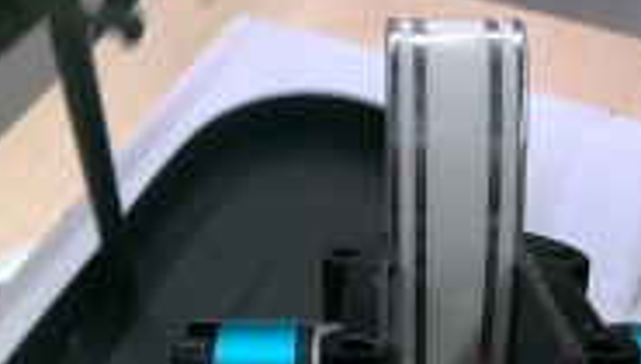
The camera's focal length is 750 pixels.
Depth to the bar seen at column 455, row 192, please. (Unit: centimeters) 8.4 cm
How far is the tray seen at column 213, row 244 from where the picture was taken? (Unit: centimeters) 38.1 cm
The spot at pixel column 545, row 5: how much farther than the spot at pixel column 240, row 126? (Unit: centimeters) 129.3 cm
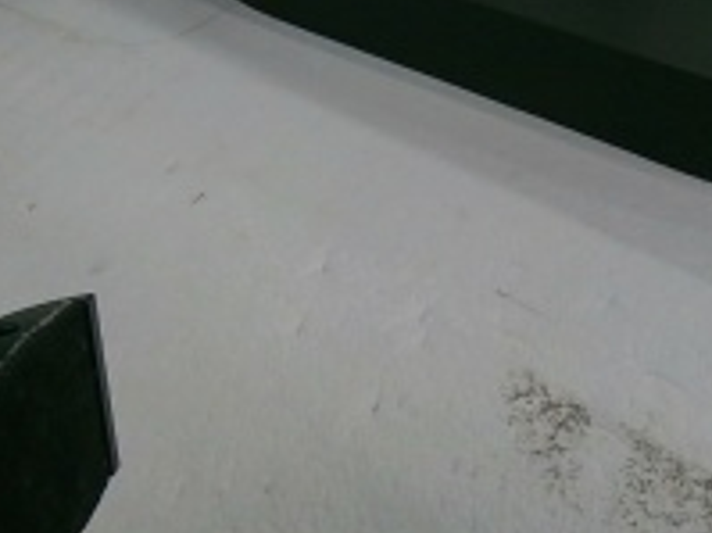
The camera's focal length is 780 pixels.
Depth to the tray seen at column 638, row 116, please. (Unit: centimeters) 20.8 cm
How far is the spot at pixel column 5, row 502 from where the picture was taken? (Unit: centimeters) 7.2 cm
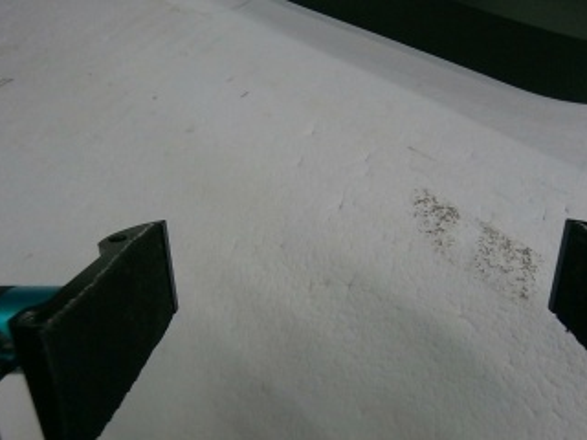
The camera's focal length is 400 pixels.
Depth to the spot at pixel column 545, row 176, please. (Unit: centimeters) 15.6 cm
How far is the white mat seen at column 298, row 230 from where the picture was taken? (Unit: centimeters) 15.1 cm
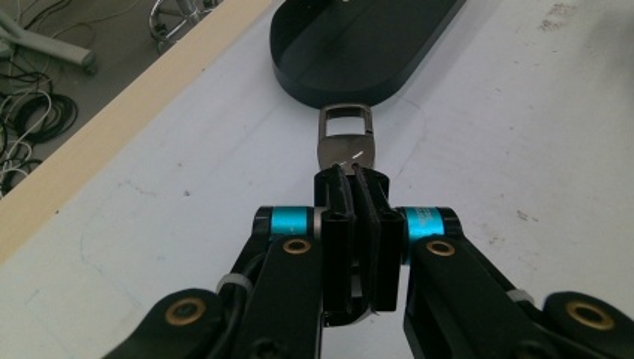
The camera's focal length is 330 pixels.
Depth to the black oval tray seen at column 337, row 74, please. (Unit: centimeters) 33.5 cm
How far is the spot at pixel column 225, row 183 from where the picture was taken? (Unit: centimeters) 29.3 cm
